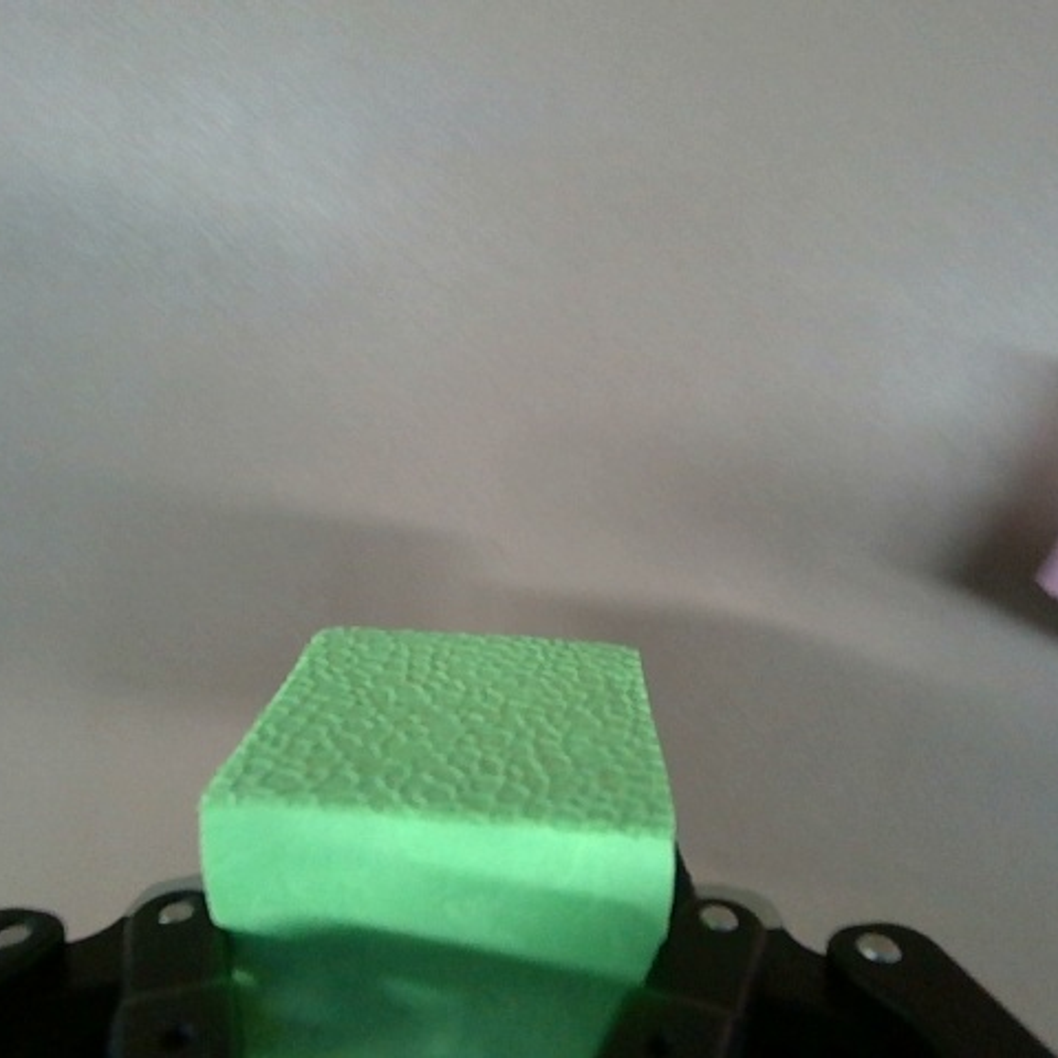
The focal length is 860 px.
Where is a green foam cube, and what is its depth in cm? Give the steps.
Location: (441, 787)
Edge pixels: (221, 769), (672, 818)
Apparent size = sqrt((672 - 221)^2 + (818 - 769)^2) = 454 px
Actual size: about 5.8 cm
Distance from the camera = focal length * actual size / apparent size = 860 * 5.8 / 454 = 11.0 cm
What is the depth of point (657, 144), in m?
0.211
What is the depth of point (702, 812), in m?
0.253
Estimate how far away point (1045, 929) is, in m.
0.253
